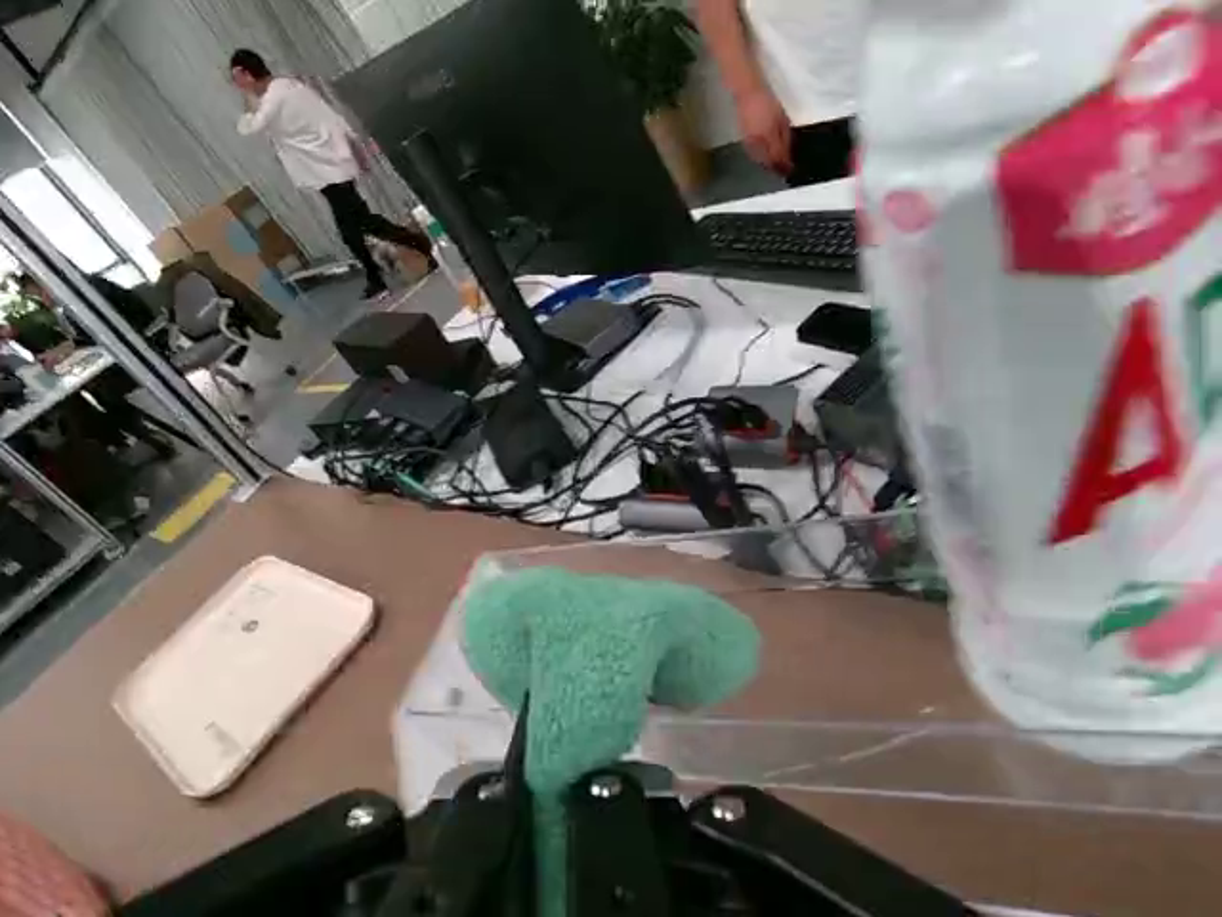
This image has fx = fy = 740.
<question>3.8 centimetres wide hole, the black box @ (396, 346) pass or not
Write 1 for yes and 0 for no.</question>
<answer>0</answer>
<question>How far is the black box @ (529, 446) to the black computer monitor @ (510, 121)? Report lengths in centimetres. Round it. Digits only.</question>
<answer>34</answer>
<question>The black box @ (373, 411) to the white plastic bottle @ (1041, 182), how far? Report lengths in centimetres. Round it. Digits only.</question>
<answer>97</answer>
